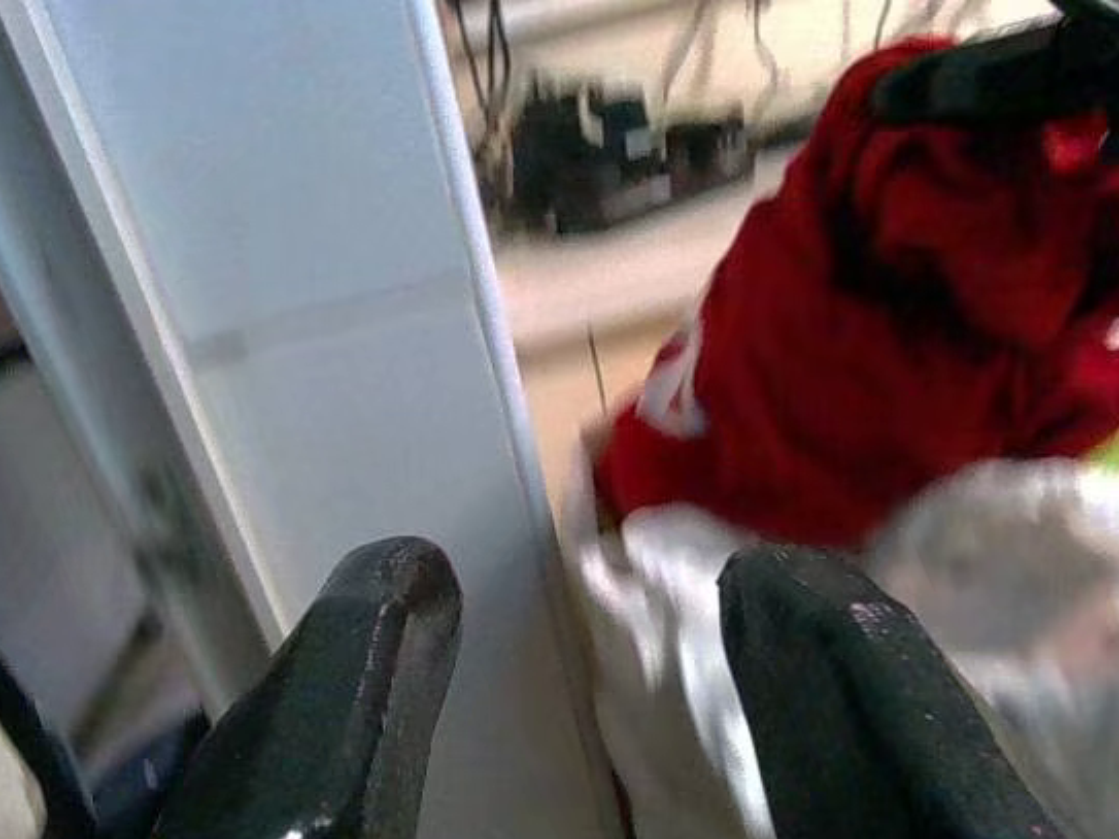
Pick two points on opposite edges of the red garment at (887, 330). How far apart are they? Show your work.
Physical size: about 16.4 cm
Edges: (737, 234), (1079, 454)
Size in the image = sqrt((1079 - 737)^2 + (454 - 234)^2) = 407 px
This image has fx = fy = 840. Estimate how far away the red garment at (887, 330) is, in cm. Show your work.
Distance from the camera = focal length * physical size / size in the image = 840 * 16.4 / 407 = 33.8 cm
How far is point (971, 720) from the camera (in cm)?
6.4
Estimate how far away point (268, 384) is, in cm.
33.6
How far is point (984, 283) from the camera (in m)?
0.308
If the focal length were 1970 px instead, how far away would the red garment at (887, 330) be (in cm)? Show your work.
Distance from the camera = focal length * physical size / size in the image = 1970 * 16.4 / 407 = 79.4 cm
